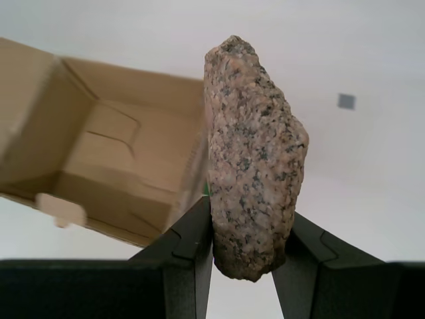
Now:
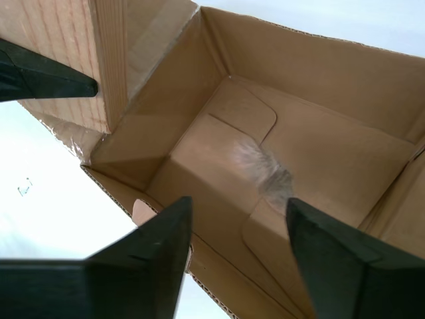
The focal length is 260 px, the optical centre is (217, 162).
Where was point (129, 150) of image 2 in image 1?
[24, 170]
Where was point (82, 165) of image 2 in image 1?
out of view
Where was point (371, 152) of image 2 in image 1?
[197, 133]
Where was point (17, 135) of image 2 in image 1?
out of view
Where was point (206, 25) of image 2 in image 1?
[66, 69]
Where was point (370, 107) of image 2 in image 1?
[186, 107]
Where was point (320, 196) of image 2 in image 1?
[172, 168]
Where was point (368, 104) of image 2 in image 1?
[184, 105]
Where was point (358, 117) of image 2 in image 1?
[185, 114]
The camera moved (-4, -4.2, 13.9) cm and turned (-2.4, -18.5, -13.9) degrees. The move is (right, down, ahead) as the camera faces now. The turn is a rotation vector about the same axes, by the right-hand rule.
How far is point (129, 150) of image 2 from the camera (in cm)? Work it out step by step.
In image 1: (24, 170)
Lens distortion: small
With the camera's turn undone = (24, 170) rotated by (2.4, 18.5, 13.9) degrees = (135, 128)
Disparity in y = 128 − 150 = -22 px
Pixels from centre = 128 − 162 = -34 px
Depth = (focal length × move down − pixels from centre × move ahead) / disparity = (260 × (-4.2) − (-34) × 13.9) / (-22) = (-1092 − (-472.6)) / (-22) = -619.4 / (-22) = 28.2 cm
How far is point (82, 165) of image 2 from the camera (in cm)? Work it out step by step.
In image 1: out of view, so can't triangulate
Depth ≈ 23.6 cm
